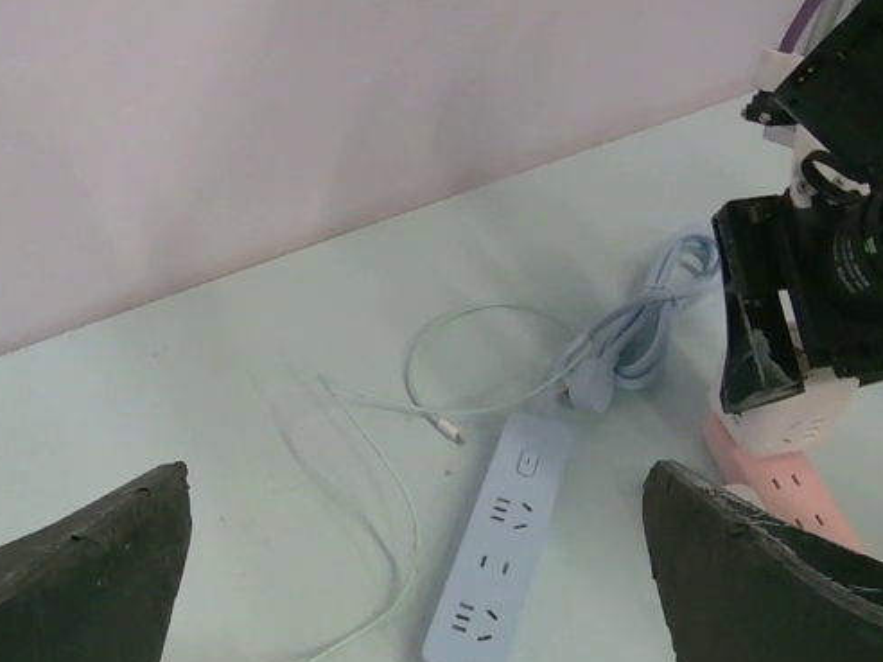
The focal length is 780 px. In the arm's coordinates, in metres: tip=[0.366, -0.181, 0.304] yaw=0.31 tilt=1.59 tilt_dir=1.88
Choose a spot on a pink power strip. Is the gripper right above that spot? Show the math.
Pink power strip: at (785, 481)
Spot straight below the gripper: below the picture
Offset right in the picture ≈ 0.216 m
Offset up in the picture ≈ 0.175 m
Picture right, in the arm's axes = (cos(yaw), sin(yaw)) = (cos(0.31), sin(0.31)) = (0.952, 0.305)
Picture up, in the arm's axes = (-sin(yaw), cos(yaw)) = (-0.305, 0.952)
Move = offset right × picture right + offset up × picture up = 0.216 × (0.952, 0.305) + 0.175 × (-0.305, 0.952) = (0.152, 0.232) m
New position = tip + move = (0.366, -0.181) + (0.152, 0.232) = (0.518, 0.051) m
Length of the move = √(0.152² + 0.232²) = 0.277 m
Lined up (within 0.02 m)? 0.277 ≥ 0.02, so no
